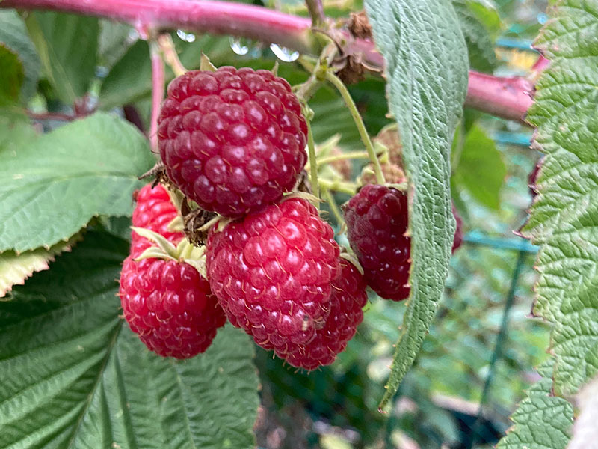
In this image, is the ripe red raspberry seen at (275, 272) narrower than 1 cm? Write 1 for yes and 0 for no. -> 0
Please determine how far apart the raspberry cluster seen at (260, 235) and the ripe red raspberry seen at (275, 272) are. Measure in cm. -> Around 0.6 cm.
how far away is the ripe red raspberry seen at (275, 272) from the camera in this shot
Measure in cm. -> Roughly 10.2 cm from the viewpoint.
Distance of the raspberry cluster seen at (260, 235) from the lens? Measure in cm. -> Around 10.3 cm.
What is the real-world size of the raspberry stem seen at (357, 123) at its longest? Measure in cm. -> Looks like 1.9 cm.
